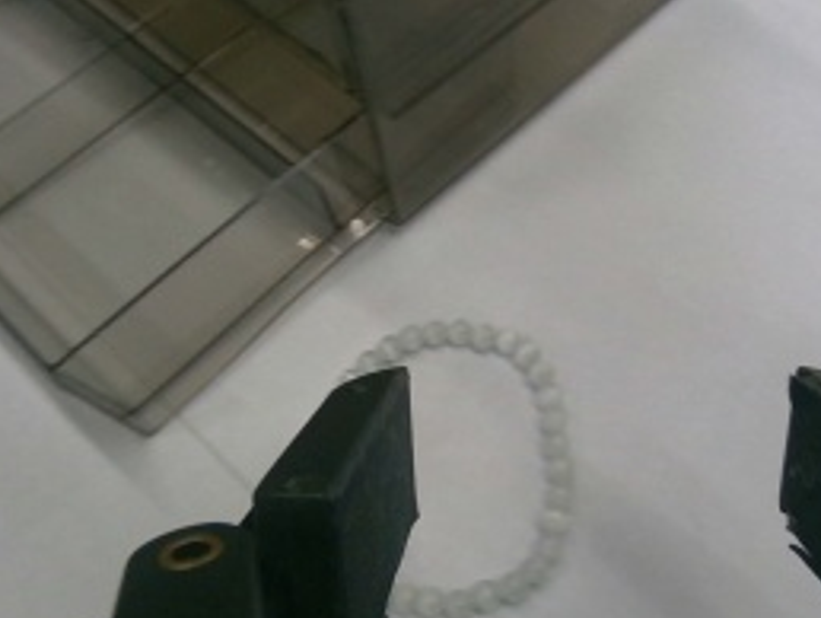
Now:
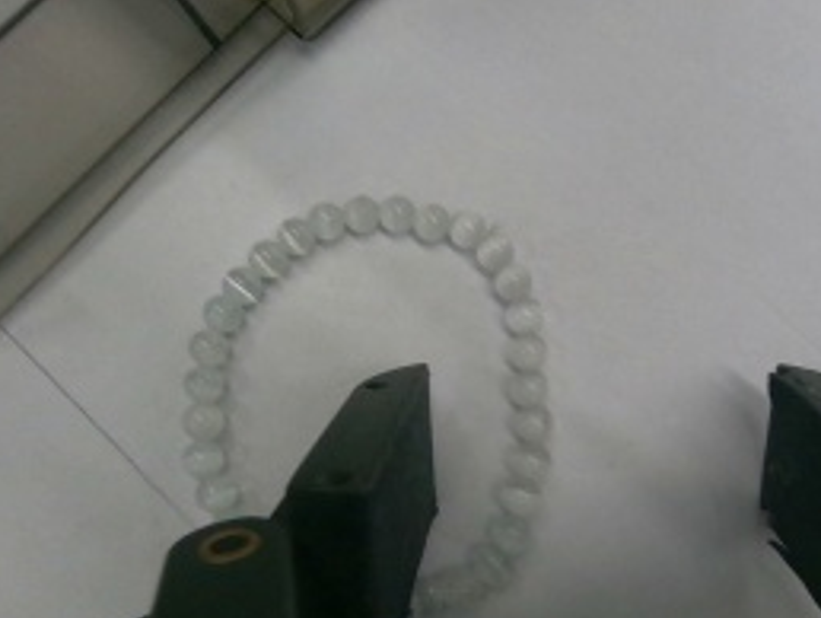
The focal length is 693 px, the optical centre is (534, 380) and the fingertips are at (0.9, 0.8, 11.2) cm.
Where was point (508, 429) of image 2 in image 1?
[542, 474]
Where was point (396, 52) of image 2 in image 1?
[456, 231]
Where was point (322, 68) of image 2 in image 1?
[406, 242]
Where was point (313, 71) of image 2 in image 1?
[399, 244]
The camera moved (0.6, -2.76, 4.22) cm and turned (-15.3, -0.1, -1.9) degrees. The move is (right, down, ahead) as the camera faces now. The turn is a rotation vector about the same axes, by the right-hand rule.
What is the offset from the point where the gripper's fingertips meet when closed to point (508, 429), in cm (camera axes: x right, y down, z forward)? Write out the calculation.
In image 1: (542, 474)
Lens distortion: small
Without the rotation = (542, 474) rotated by (15.3, 0.1, 1.9) degrees = (543, 288)
Parallax in y = 288 - 429 = -141 px
Pixels from centre = 288 - 380 = -92 px
Depth = (focal length * move down - pixels from centre * move ahead) / parallax = (693 * (-2.76) - (-92) * 4.22) / (-141) = (-1912.68 - (-388.24)) / (-141) = -1524.44 / (-141) = 10.8 cm
Right of the camera = (x - centre x) * depth / focal length = (508 - 534) * 10.8 / 693 = -0.4 cm
Down from the camera = (y - centre y) * depth / focal length = (429 - 380) * 10.8 / 693 = 0.8 cm
From the fingertips = (right, down, depth) - fingertips = (-0.4, 0.8, 10.8) - (0.9, 0.8, 11.2) = (-1.3, 0.0, -0.4) cm
Between the fingers? yes
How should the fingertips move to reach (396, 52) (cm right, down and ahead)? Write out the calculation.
In image 1: (456, 231)
Lens distortion: small
Without the rotation = (456, 231) rotated by (15.3, 0.1, 1.9) degrees = (458, 17)
Parallax in x = 458 - 396 = 62 px
Pixels from centre = 458 - 534 = -76 px
Depth = (focal length * move right - pixels from centre * move ahead) / parallax = (693 * 0.6 - (-76) * 4.22) / 62 = (415.8 - (-320.72)) / 62 = 736.52 / 62 = 11.9 cm
Right of the camera = (x - centre x) * depth / focal length = (396 - 534) * 11.9 / 693 = -2.4 cm
Down from the camera = (y - centre y) * depth / focal length = (52 - 380) * 11.9 / 693 = -5.6 cm
From the fingertips = (right, down, depth) - fingertips = (-2.4, -5.6, 11.9) - (0.9, 0.8, 11.2) = (-3.3, -6.4, 0.7) cm
Between the fingers? no
